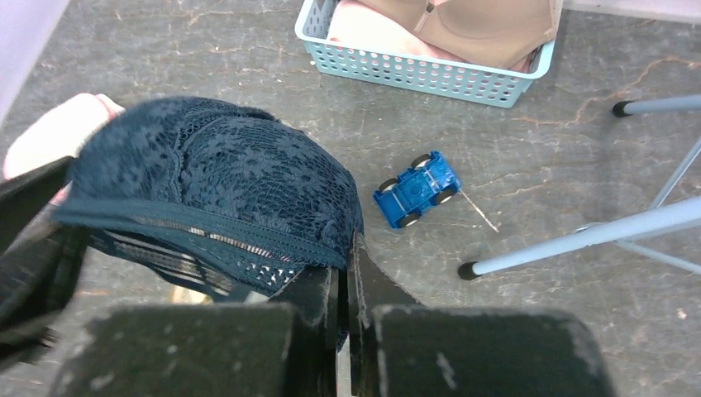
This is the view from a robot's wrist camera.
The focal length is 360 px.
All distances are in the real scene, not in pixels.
Between point <122, 180> and point <531, 277>, how far is it? Tell me briefly.
Answer:
The 3D distance between point <531, 277> and point <122, 180> comes to 41.3 centimeters.
How far away does point <532, 47> sit from the point where this was shot? Tell me briefly.
Answer:
Point <532, 47> lies at roughly 38.4 centimeters from the camera.
Point <402, 98> from point <532, 47>, distance? Answer in a sentence.
Answer:
A straight line from point <402, 98> to point <532, 47> would be 16.4 centimeters long.
Which is further into the scene, point <122, 180> or point <581, 42>? Answer in a sentence.
Answer:
Between point <122, 180> and point <581, 42>, the one lying at greater depth is point <581, 42>.
